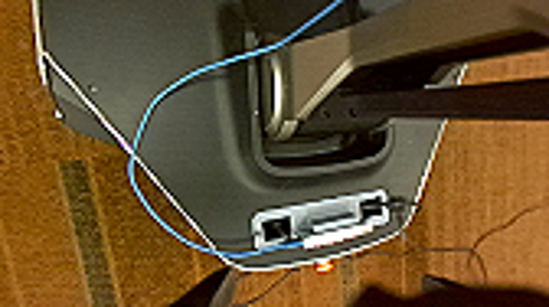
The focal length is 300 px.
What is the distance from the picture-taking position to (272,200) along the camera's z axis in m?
0.412

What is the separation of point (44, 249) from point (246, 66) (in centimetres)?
60.8

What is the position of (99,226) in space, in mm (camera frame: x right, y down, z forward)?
(-387, 162, 657)

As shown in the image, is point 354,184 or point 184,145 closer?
point 184,145

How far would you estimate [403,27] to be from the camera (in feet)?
0.642

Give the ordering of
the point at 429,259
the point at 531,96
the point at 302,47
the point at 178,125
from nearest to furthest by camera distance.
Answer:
the point at 531,96, the point at 302,47, the point at 178,125, the point at 429,259

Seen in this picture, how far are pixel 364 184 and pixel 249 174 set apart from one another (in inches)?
7.29

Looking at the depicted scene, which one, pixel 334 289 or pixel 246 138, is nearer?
pixel 246 138

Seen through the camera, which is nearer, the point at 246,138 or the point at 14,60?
the point at 246,138

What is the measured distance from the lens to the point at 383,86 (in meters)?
0.264

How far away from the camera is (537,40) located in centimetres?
15.9

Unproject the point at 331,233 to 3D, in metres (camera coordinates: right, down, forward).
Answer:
(0.078, 0.109, 0.404)

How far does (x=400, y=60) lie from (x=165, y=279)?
0.717m

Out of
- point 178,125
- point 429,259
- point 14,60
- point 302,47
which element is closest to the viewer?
point 302,47

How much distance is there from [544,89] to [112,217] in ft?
2.415

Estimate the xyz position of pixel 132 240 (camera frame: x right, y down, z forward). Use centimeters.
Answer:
(-32.7, 19.9, 68.2)

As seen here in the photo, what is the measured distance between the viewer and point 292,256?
0.426 meters

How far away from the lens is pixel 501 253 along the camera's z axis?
1083mm

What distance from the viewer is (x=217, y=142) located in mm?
379

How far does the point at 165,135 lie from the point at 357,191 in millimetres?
290

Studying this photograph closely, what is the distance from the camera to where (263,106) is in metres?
0.360

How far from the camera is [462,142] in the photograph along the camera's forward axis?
99.4 centimetres

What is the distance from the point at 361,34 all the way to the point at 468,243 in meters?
1.096
